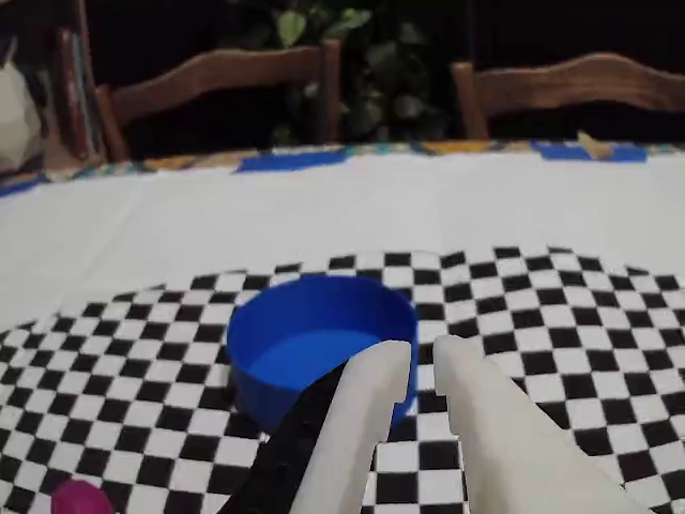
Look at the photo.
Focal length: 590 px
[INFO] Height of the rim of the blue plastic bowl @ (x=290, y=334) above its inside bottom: 3.7 cm
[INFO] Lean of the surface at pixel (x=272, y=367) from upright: 86°
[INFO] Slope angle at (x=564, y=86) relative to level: 88°
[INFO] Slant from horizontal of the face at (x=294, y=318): 88°
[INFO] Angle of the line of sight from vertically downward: 59°
